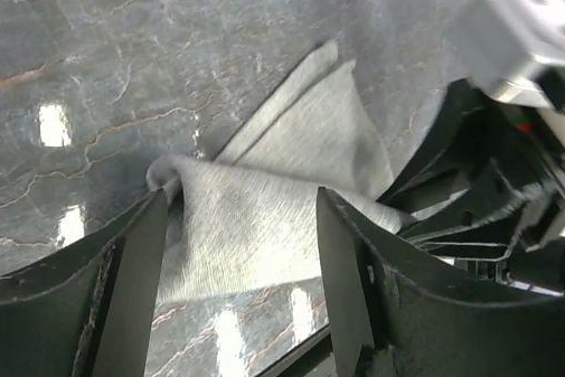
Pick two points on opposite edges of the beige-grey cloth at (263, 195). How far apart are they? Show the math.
True size ~ 8.9 cm
Opposite edges: (231, 140), (312, 277)
Size in pixels = sqrt((312 - 231)**2 + (277 - 140)**2) = 159 px
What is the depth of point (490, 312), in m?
0.04
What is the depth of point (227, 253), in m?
0.20
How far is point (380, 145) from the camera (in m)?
0.32
